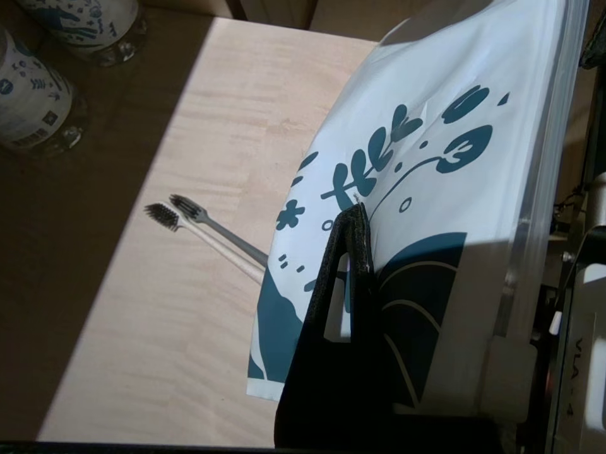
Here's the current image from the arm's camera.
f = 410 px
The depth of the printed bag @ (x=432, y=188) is 8.9 centimetres.
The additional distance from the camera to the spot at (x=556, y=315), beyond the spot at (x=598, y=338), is 6.4 centimetres.
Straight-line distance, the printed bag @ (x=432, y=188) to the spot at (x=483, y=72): 3.7 centimetres.
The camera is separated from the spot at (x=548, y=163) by 8.1 centimetres.
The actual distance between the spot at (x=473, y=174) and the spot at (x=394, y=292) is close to 2.9 centimetres.
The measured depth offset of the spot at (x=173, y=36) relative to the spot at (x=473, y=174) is 27.0 centimetres.
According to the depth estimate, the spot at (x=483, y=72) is 10.1 centimetres from the camera.
